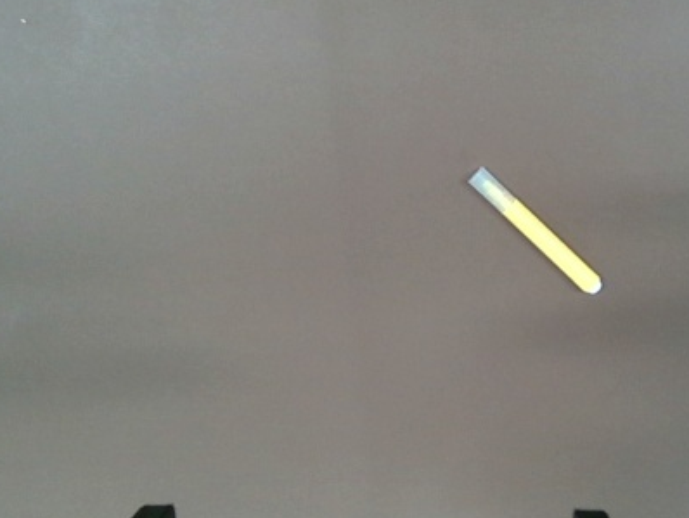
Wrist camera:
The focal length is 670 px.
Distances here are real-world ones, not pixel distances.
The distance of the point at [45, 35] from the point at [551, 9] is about 36.1 centimetres.
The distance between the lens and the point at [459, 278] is 51.7 centimetres.
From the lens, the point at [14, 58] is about 52.0 centimetres away.
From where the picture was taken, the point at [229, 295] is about 54.7 centimetres away.
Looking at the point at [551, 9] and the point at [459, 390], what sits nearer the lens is the point at [551, 9].
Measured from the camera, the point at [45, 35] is 51.2 centimetres away.
